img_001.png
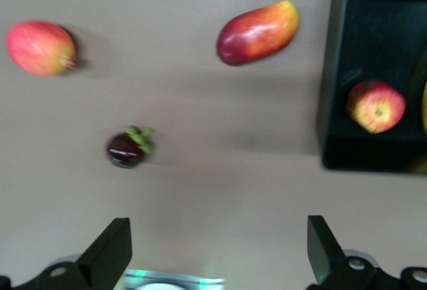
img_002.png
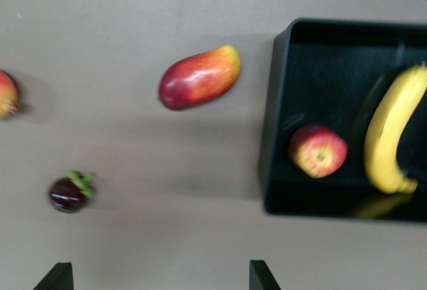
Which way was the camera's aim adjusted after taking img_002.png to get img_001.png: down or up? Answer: down
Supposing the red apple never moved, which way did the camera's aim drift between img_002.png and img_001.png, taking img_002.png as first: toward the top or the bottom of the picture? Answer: the bottom
